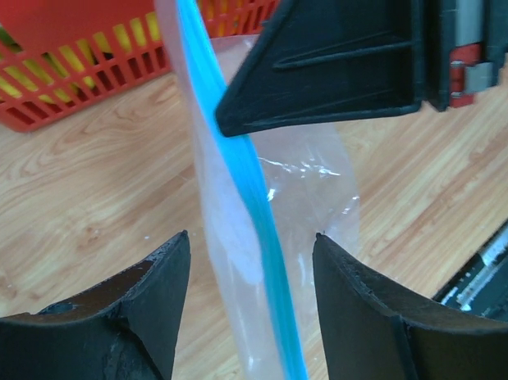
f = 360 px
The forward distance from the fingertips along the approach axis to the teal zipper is 4 cm.
